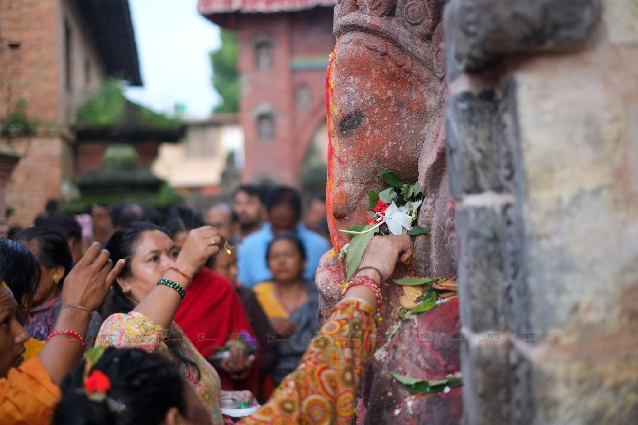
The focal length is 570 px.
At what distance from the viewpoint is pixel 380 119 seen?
2.20m

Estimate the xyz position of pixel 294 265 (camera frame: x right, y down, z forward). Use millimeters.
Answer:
(-188, 408, 4355)

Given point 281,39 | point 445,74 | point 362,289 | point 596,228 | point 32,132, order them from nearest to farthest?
point 596,228 < point 362,289 < point 445,74 < point 32,132 < point 281,39

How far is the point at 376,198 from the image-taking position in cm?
227

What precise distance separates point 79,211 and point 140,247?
18.5 feet

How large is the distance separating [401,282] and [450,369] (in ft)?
1.18

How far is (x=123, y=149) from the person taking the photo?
34.0 feet

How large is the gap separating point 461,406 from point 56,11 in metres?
8.97

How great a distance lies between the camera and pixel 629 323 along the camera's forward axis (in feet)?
4.26

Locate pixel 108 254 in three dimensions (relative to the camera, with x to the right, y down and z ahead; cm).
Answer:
(-84, 17, 227)

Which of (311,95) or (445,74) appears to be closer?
(445,74)

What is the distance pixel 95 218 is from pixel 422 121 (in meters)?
4.42

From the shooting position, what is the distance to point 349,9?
7.13ft

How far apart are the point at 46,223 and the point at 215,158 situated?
2892 cm

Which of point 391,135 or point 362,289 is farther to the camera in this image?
point 391,135

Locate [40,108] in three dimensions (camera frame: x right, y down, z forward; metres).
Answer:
(-4.68, -1.75, 9.53)

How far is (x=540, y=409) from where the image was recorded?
4.25 feet

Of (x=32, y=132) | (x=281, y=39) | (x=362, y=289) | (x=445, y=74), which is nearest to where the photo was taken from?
(x=362, y=289)

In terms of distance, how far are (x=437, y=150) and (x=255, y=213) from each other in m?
4.97

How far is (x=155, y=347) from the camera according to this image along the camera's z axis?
2.02 meters

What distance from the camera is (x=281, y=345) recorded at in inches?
154

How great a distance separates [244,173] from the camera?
20797mm

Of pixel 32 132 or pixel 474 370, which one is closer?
pixel 474 370
